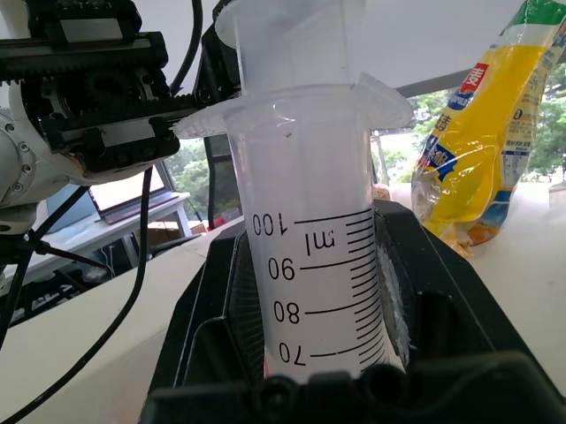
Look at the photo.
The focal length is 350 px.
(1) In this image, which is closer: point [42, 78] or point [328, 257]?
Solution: point [328, 257]
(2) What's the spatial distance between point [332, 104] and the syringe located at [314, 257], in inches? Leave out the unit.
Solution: 1.3
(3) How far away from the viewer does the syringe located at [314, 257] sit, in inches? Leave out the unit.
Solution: 3.0
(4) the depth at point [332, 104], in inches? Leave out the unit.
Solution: 2.9
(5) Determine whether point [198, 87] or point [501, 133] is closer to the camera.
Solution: point [198, 87]
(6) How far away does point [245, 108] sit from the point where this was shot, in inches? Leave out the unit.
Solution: 2.9
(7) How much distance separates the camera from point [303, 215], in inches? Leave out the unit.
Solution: 2.9
